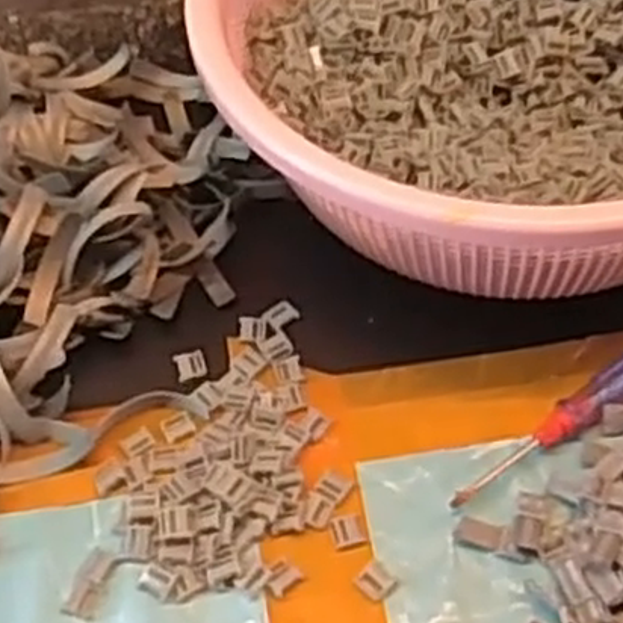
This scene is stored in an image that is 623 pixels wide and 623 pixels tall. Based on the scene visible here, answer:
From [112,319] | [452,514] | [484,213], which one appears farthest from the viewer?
[112,319]

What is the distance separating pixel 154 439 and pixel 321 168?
0.129m

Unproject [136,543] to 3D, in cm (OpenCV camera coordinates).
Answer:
(-6.4, 8.6, 40.7)

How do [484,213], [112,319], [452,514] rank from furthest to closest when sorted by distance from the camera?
[112,319], [452,514], [484,213]

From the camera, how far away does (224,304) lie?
47.4cm

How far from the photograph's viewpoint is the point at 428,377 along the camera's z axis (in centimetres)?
44.9

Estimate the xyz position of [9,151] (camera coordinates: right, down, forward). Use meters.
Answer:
(-0.128, -0.068, 0.466)

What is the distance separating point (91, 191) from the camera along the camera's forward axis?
1.545 ft

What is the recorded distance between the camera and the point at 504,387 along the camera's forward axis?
0.439 meters

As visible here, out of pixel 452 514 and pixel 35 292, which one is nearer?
pixel 452 514

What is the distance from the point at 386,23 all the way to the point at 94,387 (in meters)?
0.208

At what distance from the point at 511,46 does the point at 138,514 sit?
0.886 feet

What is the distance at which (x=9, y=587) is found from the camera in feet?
1.324

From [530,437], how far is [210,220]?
0.172m

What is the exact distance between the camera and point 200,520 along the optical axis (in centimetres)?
40.7

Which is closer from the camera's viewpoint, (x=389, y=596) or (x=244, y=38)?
(x=389, y=596)

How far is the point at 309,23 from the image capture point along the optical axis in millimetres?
481

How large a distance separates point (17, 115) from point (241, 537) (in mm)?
206

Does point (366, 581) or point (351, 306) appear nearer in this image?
point (366, 581)

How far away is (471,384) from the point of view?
0.443 metres

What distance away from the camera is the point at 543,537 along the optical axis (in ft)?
1.304

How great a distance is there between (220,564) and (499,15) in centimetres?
28.3

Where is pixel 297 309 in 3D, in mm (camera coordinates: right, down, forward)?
(-6, -1, 467)
